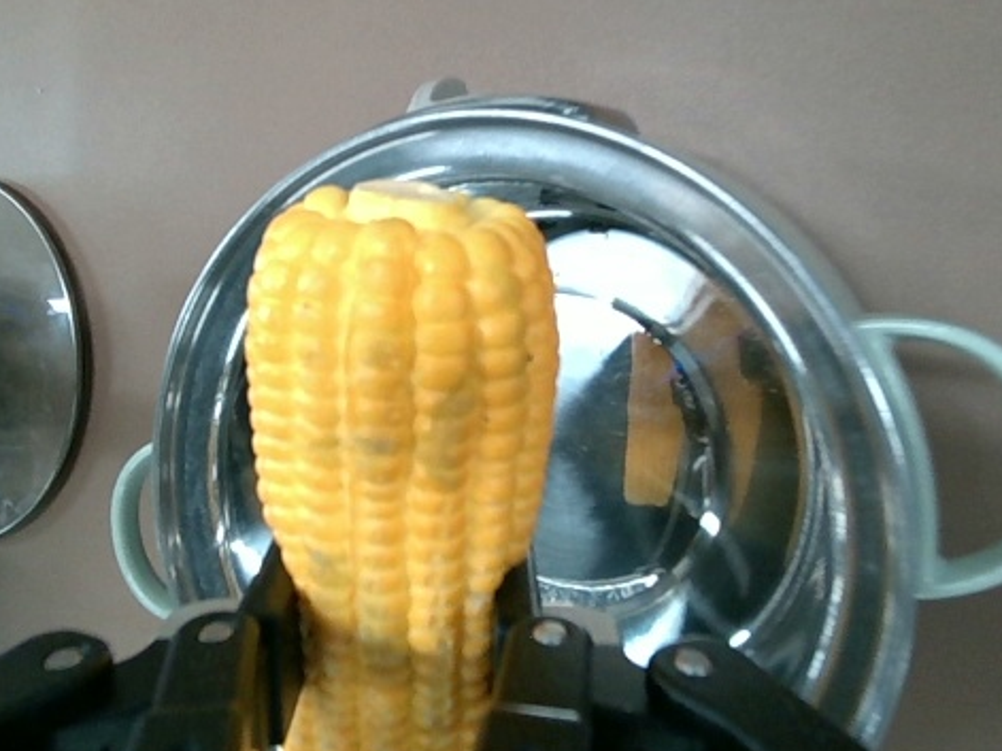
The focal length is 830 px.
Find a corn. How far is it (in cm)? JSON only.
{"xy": [403, 326], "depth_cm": 11.5}
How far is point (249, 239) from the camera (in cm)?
27.2
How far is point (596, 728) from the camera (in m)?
0.10
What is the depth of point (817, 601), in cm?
21.4
